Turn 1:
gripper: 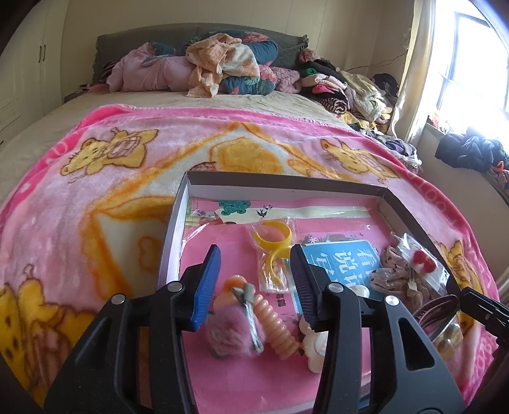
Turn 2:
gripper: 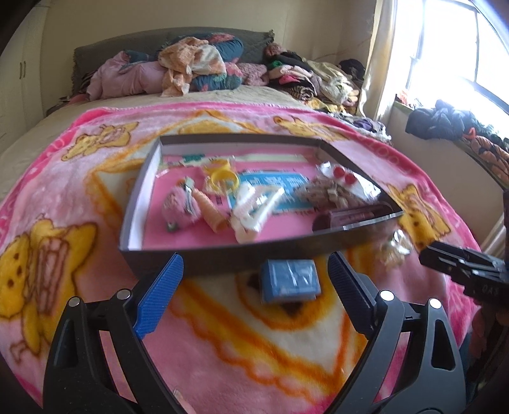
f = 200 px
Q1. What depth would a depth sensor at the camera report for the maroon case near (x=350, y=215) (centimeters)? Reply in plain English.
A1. In camera coordinates, the maroon case near (x=350, y=215) has a depth of 19.6 centimeters.

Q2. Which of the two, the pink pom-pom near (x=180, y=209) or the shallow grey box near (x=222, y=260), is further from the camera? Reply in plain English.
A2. For the pink pom-pom near (x=180, y=209) versus the shallow grey box near (x=222, y=260), the deeper object is the pink pom-pom.

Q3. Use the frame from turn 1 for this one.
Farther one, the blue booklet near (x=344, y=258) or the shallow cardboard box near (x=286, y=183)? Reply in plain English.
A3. From the camera's viewpoint, the farther of the blue booklet near (x=344, y=258) and the shallow cardboard box near (x=286, y=183) is the shallow cardboard box.

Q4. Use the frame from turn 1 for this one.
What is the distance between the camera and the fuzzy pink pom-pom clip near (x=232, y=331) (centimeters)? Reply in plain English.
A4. The z-distance from the camera to the fuzzy pink pom-pom clip near (x=232, y=331) is 9.5 centimeters.

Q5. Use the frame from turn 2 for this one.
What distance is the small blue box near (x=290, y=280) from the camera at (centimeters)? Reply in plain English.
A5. Along the camera's viewing axis, the small blue box near (x=290, y=280) is 13.3 centimeters out.

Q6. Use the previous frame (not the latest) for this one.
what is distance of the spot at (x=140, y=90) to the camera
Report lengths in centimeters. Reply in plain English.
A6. The z-distance from the camera to the spot at (x=140, y=90) is 89.4 centimeters.

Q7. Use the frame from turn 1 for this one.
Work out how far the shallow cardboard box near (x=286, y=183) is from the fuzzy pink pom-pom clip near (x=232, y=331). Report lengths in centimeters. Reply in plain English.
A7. The distance from the shallow cardboard box near (x=286, y=183) to the fuzzy pink pom-pom clip near (x=232, y=331) is 18.0 centimeters.

